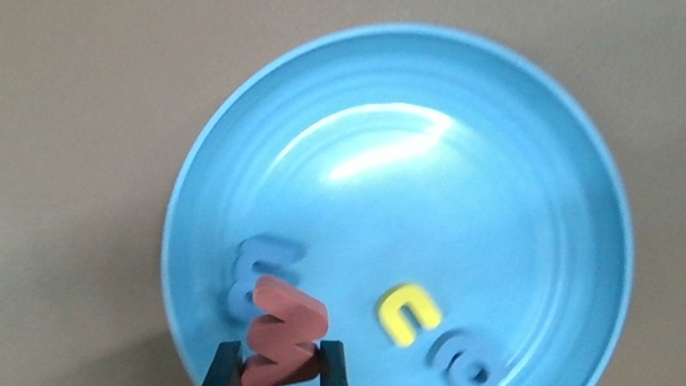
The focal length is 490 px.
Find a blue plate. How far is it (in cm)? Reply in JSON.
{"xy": [538, 174], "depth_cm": 21.9}
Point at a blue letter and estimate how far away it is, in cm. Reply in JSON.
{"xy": [461, 361], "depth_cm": 22.2}
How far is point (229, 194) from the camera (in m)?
0.21
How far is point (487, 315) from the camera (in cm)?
22.5
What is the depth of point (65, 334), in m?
0.23
